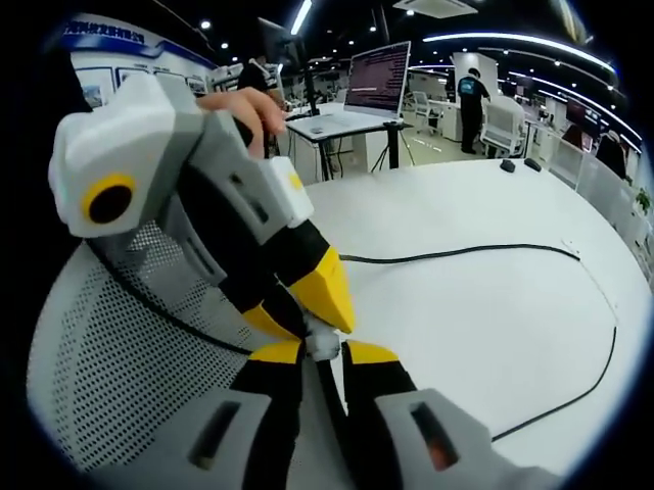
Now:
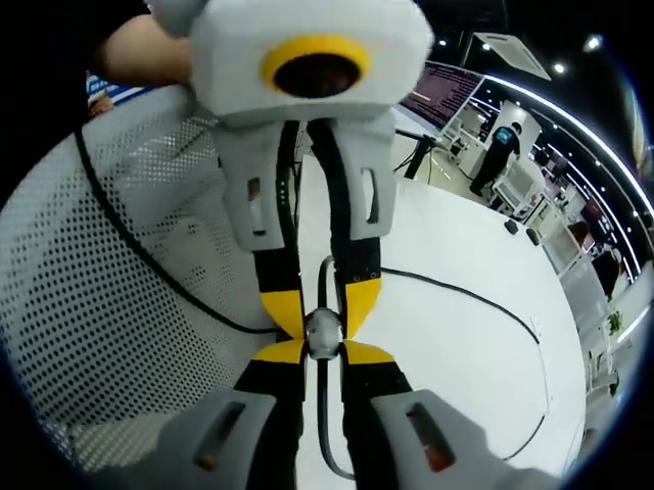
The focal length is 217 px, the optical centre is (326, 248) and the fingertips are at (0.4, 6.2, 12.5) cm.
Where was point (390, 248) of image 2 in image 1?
[391, 241]
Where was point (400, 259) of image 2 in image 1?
[405, 247]
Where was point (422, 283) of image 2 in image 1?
[436, 259]
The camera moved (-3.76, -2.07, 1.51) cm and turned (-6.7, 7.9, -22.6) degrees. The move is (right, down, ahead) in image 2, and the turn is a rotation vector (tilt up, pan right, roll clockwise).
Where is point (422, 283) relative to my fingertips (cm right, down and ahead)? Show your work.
Match in image 1: (436, 259)
Lens distortion: small
With the camera's turn undone = (436, 259) rotated by (6.7, -7.9, 22.6) degrees = (394, 268)
Disparity in x = 394 - 422 = -28 px
Pixels from centre = 394 - 326 = 68 px
Depth = (focal length * move right - pixels from centre * move ahead) / disparity = (217 * (-3.76) - 68 * 1.51) / (-28) = (-815.92 - 102.68) / (-28) = -918.6 / (-28) = 32.8 cm
Right of the camera ~ 15.7 cm
Down from the camera ~ 5.8 cm
From the fingertips = (right, down, depth) - fingertips = (15.7, 5.8, 32.8) - (0.4, 6.2, 12.5) = (15.3, -0.4, 20.3) cm
If I closed now, would that point be between the fingertips? no
